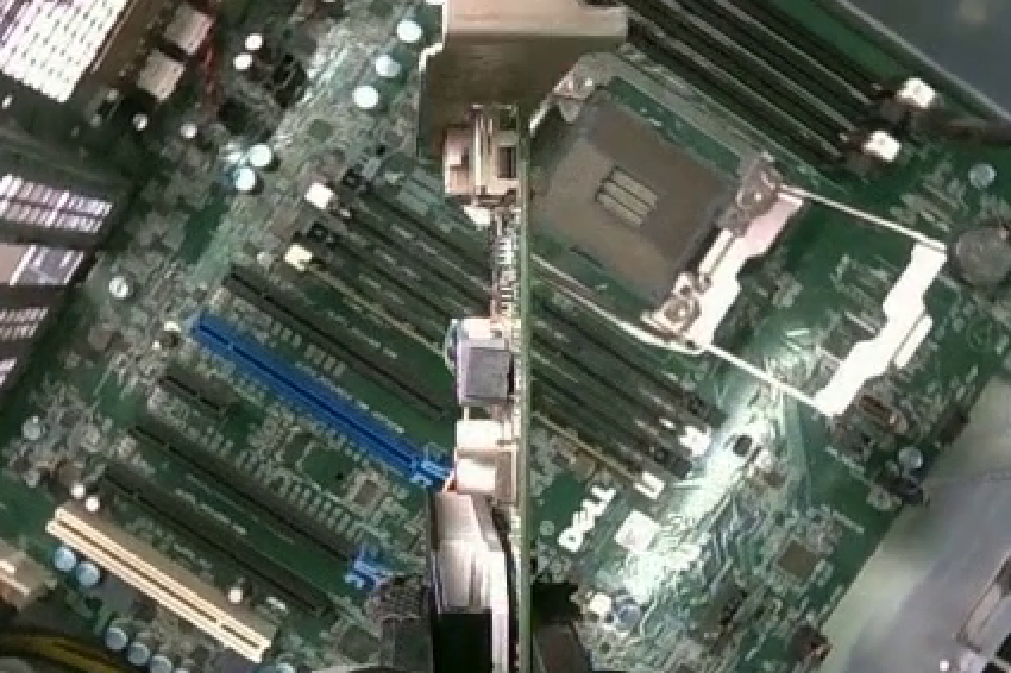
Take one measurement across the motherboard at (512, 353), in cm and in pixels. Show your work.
Real size ≈ 29.3 cm
Edges: (146, 125), (858, 569)
Size in pixels = √((858 - 146)² + (569 - 125)²) = 839 px
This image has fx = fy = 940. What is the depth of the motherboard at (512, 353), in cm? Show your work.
Distance = focal length × real size / size in pixels = 940 × 29.3 / 839 = 32.8 cm
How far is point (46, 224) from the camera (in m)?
0.270
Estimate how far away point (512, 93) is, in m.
0.138
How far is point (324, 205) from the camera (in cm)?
30.3
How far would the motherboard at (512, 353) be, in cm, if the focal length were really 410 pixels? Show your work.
Distance = focal length × real size / size in pixels = 410 × 29.3 / 839 = 14.3 cm
